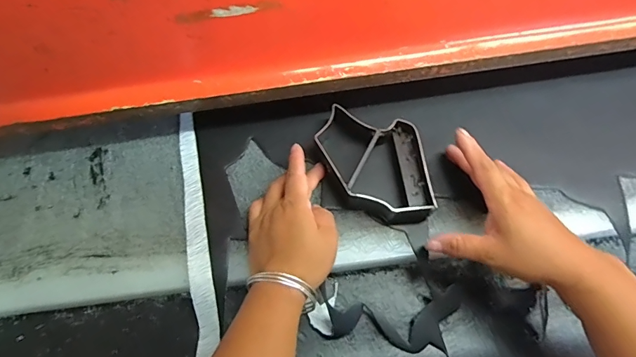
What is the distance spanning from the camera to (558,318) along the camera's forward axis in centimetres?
44.3

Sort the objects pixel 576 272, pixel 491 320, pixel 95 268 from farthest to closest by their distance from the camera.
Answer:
pixel 491 320
pixel 95 268
pixel 576 272

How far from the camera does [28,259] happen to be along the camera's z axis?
39.4 centimetres

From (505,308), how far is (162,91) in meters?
0.424

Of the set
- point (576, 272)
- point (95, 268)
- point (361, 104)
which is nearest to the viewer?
point (576, 272)

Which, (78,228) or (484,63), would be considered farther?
(484,63)

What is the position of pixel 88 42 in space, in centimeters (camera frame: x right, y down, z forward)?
(-21.4, -12.6, 34.2)

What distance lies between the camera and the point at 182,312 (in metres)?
0.417

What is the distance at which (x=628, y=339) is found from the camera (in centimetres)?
33.5

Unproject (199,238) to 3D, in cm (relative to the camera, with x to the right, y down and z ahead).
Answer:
(-12.7, 6.3, 41.6)

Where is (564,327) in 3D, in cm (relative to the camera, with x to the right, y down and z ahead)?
(24.2, 14.7, 43.6)

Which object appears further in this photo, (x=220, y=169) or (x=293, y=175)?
(x=220, y=169)

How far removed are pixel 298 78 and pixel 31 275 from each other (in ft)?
1.132

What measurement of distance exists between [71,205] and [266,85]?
254 mm

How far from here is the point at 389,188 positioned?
0.452 m

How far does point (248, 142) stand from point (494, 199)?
26.5cm

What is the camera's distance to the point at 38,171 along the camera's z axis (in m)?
0.435

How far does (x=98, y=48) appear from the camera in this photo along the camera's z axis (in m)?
0.351

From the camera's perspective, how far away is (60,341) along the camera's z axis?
0.396 meters

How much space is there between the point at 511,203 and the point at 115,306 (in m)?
0.410

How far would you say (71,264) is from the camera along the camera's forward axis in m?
0.398

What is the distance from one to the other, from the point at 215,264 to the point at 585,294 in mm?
326

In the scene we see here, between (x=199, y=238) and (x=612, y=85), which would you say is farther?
(x=612, y=85)
